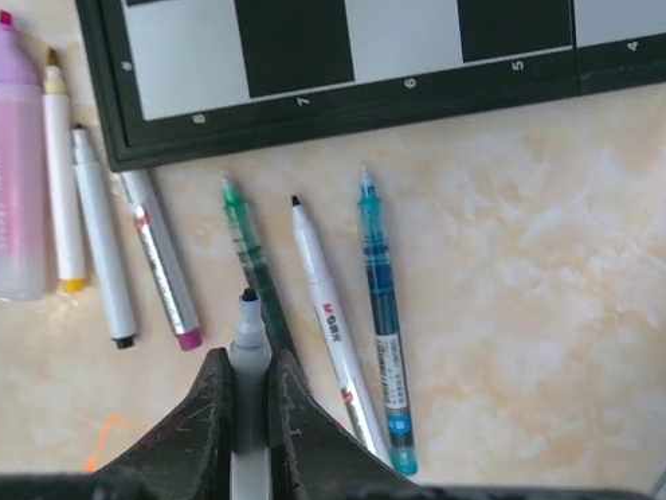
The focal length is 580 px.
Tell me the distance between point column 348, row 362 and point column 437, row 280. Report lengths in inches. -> 1.8 in
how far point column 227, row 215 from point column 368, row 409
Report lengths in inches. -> 3.6 in
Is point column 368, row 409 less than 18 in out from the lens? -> Yes
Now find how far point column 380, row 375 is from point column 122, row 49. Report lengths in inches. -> 6.0 in
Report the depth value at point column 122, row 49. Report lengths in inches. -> 7.5 in
